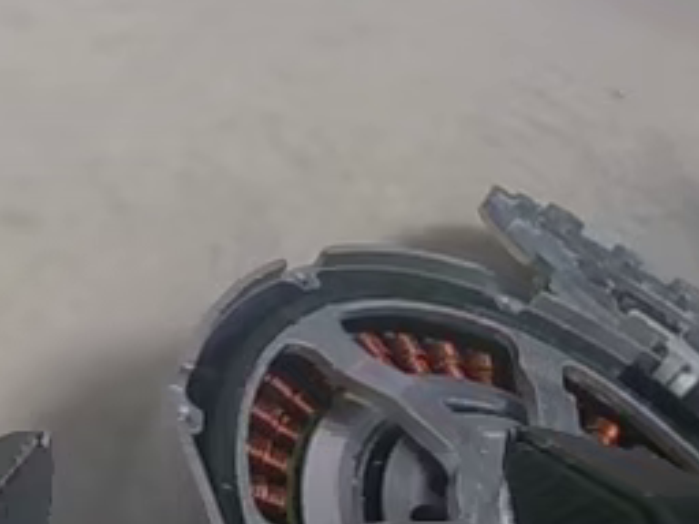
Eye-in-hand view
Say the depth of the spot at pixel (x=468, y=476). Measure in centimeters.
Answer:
Somewhere near 13.0 centimeters.
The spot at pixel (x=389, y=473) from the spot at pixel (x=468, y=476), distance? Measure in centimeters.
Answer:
Somewhere around 1.0 centimeters.
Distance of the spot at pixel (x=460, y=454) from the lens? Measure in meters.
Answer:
0.132 meters.
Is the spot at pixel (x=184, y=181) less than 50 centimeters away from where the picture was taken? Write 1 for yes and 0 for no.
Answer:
1
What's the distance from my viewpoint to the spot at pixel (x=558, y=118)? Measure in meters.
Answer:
About 0.312 meters from the camera.
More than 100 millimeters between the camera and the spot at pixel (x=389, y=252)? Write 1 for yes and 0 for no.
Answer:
1
